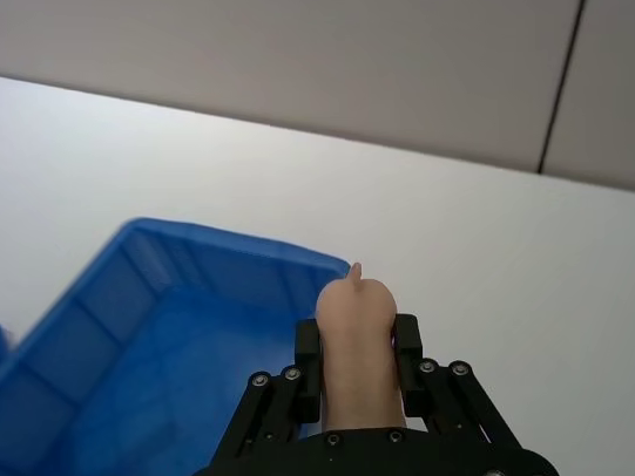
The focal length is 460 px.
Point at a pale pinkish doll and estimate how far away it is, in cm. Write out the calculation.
Pixel: (355, 340)
Edges: (322, 348), (391, 344)
Span in pixels = sqrt((391 - 322)**2 + (348 - 344)**2) = 69 px
True span ~ 2.4 cm
Distance from the camera = focal length * true span / span in pixels = 460 * 2.4 / 69 = 16.0 cm
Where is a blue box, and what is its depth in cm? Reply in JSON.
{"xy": [100, 323], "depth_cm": 31.8}
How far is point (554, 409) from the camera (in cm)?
28.6
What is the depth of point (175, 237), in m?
0.322
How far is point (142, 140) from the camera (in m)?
0.525
